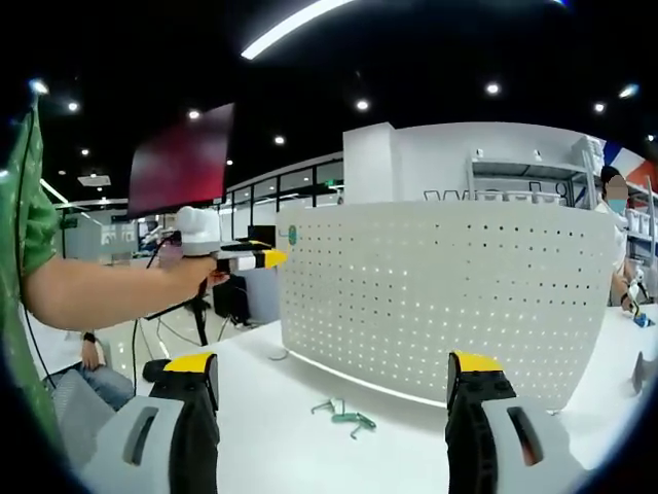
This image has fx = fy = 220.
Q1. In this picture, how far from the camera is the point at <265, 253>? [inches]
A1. 14.7 inches

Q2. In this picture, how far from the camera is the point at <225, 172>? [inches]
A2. 22.2 inches

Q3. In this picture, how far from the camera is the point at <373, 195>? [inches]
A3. 104.5 inches

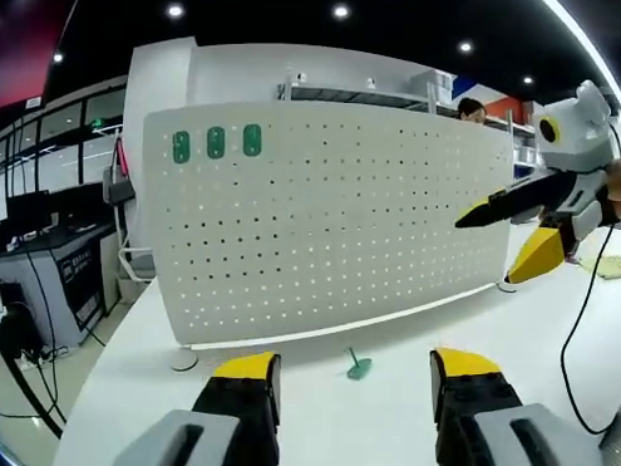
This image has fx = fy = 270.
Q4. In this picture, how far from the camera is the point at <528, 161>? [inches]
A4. 113.9 inches

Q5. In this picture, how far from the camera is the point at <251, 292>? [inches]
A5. 15.3 inches

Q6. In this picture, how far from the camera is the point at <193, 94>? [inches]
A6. 92.3 inches

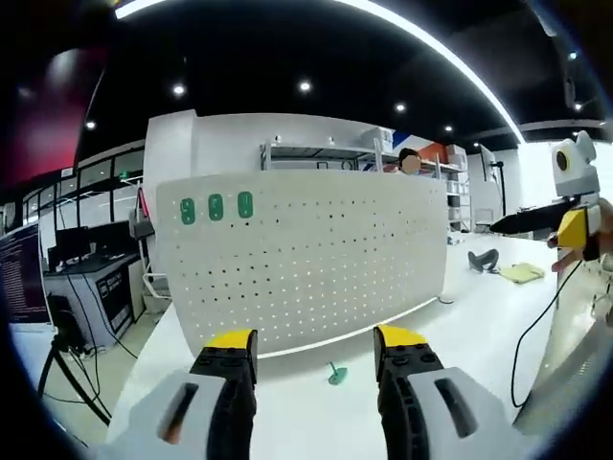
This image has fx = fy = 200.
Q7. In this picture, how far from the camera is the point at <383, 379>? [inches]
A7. 2.5 inches

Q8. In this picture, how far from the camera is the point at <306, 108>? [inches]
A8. 107.6 inches

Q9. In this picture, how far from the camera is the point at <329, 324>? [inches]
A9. 16.0 inches

